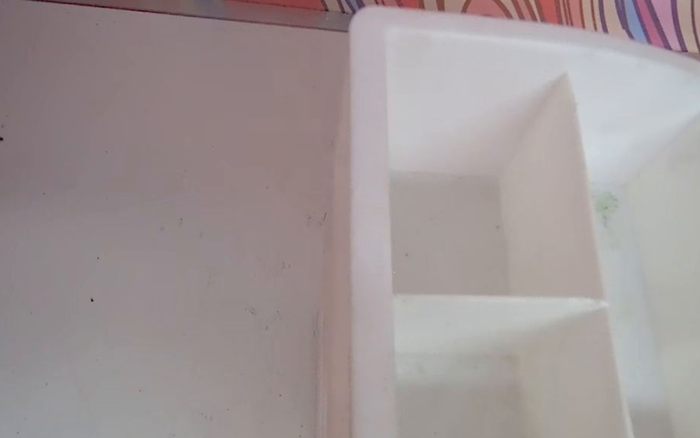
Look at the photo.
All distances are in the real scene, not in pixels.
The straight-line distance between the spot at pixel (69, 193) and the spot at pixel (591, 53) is 0.368 m.
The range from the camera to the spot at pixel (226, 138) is 0.424 m.
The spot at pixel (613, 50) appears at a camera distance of 0.162 m.
